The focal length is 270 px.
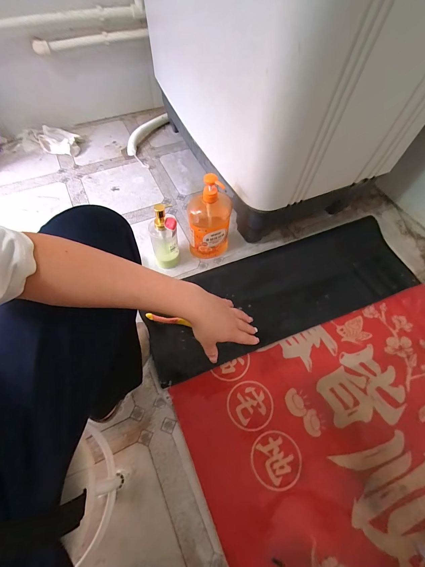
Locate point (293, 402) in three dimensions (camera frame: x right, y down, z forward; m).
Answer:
(0.191, 0.282, 0.629)

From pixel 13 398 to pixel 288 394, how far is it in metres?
0.54

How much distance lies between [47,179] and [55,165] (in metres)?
0.09

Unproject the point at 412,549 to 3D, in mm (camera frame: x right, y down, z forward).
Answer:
(382, 506, 507)

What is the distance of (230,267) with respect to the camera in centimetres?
78.0

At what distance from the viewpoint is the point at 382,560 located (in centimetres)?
49.4

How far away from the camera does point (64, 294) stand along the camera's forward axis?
29.5cm

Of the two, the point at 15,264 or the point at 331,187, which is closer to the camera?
the point at 15,264

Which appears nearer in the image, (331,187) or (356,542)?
(356,542)

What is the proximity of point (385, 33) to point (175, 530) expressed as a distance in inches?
36.50

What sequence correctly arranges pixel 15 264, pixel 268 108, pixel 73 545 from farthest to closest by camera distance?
pixel 268 108 → pixel 73 545 → pixel 15 264

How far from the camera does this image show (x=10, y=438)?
30.5cm

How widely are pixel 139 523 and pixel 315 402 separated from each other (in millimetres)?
443

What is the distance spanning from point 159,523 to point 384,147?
38.14 inches

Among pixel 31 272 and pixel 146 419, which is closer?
pixel 31 272

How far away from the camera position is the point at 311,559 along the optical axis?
0.49m

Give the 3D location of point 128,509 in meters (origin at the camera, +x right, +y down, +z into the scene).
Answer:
(-0.165, 0.447, 0.525)

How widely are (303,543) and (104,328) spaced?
554 mm

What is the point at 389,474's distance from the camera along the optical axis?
22.44 inches

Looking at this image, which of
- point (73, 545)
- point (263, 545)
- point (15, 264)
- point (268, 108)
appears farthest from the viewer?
point (268, 108)

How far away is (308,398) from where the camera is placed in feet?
2.09

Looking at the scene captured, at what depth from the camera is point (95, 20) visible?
87.8 cm

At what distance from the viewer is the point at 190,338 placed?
70.6cm
